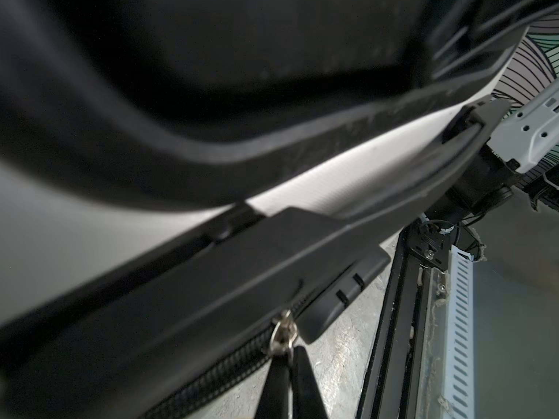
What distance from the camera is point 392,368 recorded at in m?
0.274

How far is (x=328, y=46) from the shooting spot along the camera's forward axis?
0.148ft

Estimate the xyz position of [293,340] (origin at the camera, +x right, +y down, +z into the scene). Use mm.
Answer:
(5, 44, 88)

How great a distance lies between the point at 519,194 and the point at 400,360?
1.746ft

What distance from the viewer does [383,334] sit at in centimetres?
29.6

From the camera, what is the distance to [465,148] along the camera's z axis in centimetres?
8.8

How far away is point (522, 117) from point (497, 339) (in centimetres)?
27.5

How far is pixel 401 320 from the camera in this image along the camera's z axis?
31.0 centimetres

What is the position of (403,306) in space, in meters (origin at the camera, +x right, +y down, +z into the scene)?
(0.166, 0.121, 0.321)

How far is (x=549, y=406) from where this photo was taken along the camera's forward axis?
0.942 feet

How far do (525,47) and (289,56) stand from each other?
0.661m

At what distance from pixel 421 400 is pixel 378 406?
53 mm

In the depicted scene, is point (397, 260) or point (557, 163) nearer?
point (397, 260)

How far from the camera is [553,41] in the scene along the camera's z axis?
42.1cm

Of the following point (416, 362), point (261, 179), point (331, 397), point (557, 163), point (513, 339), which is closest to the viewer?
point (261, 179)

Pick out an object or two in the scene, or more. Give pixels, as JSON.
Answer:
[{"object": "black zippers", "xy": [208, 377]}]

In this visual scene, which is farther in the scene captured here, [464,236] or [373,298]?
[464,236]

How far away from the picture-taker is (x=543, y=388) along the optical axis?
298 millimetres
